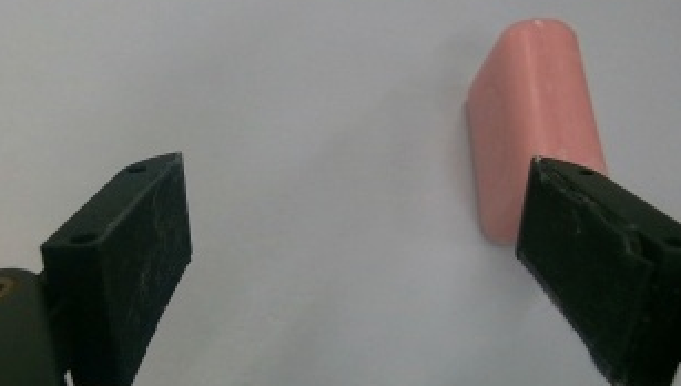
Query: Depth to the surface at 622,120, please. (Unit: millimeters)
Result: 233
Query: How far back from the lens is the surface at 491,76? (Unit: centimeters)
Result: 19.7
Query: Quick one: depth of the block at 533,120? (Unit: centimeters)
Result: 17.0
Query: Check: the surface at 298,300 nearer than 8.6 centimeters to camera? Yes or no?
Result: No
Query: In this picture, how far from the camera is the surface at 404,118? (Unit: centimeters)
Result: 22.7
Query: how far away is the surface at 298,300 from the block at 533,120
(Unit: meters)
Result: 0.111
